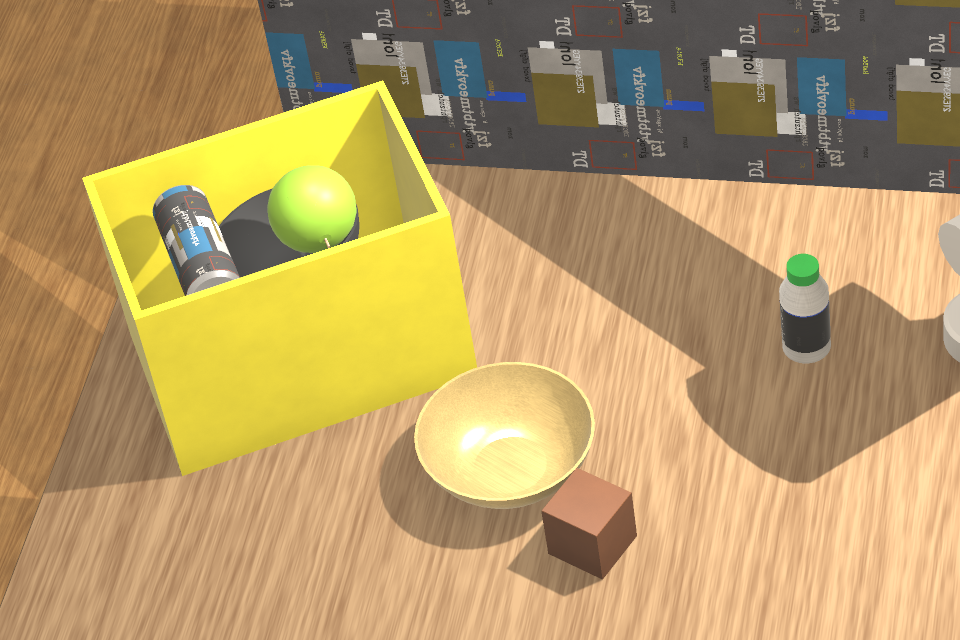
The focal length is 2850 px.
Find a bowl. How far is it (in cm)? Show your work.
Pixel: (504, 434)
Edge pixels: (447, 490), (562, 375)
Size in pixels = √((562 - 447)² + (490 - 375)²) = 163 px
Real size ≈ 15.5 cm
Distance from the camera = focal length × real size / size in pixels = 2850 × 15.5 / 163 = 271.0 cm
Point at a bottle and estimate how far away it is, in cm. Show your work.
Pixel: (804, 311)
Edge pixels: (780, 309), (829, 307)
Size in pixels = √((829 - 780)² + (309 - 307)²) = 49 px
Real size ≈ 4.6 cm
Distance from the camera = focal length × real size / size in pixels = 2850 × 4.6 / 49 = 267.6 cm
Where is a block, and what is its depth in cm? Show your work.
Pixel: (589, 523)
Edge pixels: (569, 563), (609, 483)
Size in pixels = √((609 - 569)² + (563 - 483)²) = 89 px
Real size ≈ 8.4 cm
Distance from the camera = focal length × real size / size in pixels = 2850 × 8.4 / 89 = 269.0 cm
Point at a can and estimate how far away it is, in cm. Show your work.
Pixel: (193, 239)
Edge pixels: (166, 248), (218, 227)
Size in pixels = √((218 - 166)² + (248 - 227)²) = 56 px
Real size ≈ 5.2 cm
Distance from the camera = focal length × real size / size in pixels = 2850 × 5.2 / 56 = 264.6 cm
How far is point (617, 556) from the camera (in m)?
2.57
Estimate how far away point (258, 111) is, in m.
4.35
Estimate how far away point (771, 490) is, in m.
2.61
